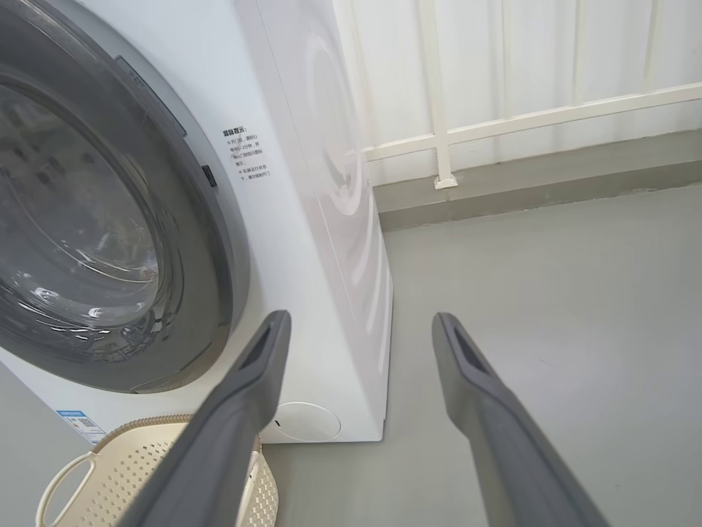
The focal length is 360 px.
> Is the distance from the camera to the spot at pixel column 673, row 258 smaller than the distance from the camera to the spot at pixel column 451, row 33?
Yes
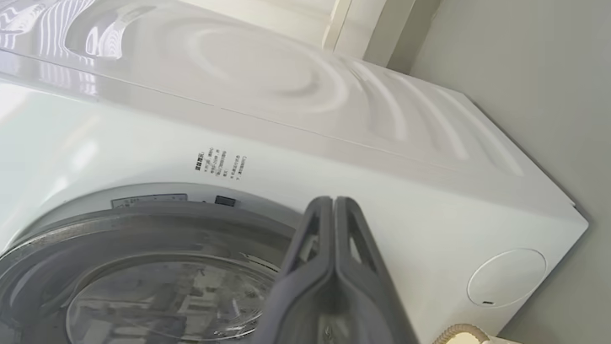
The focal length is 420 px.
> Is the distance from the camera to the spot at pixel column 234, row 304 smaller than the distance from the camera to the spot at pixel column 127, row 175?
No
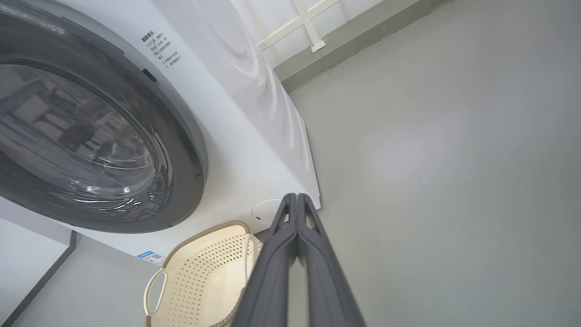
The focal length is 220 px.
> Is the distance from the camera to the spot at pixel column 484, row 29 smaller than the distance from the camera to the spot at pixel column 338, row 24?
Yes
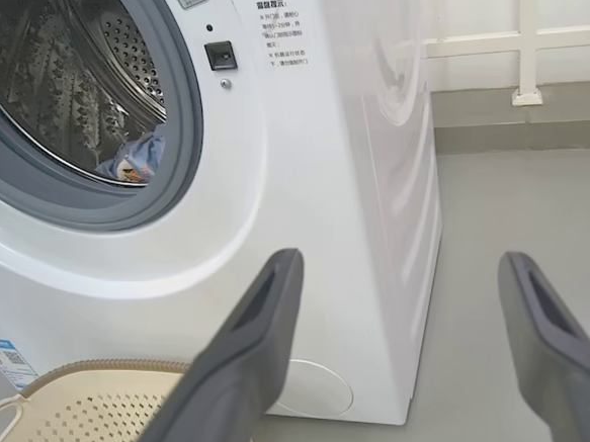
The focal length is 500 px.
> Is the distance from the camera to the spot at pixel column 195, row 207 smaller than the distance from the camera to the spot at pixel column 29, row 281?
Yes
